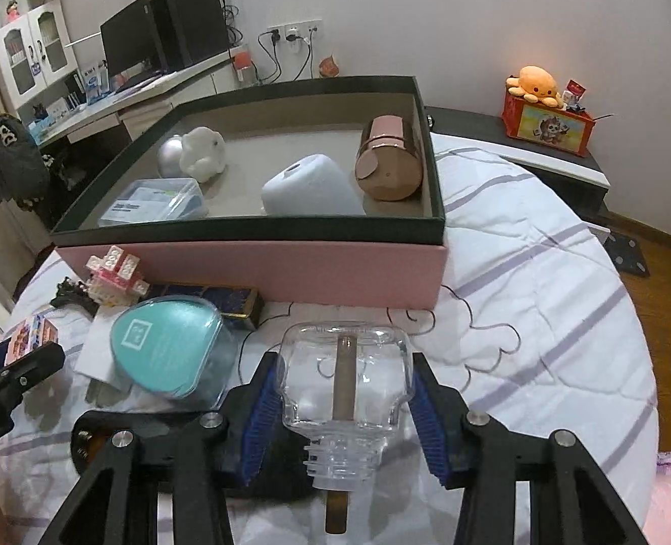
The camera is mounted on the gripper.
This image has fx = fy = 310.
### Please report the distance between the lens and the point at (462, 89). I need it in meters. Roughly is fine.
around 1.02m

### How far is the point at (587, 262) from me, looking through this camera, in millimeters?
around 161mm

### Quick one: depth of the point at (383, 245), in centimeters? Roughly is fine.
around 13cm

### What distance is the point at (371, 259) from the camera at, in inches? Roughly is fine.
around 5in

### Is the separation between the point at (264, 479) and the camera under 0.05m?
no

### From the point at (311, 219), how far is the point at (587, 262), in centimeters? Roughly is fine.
around 18cm

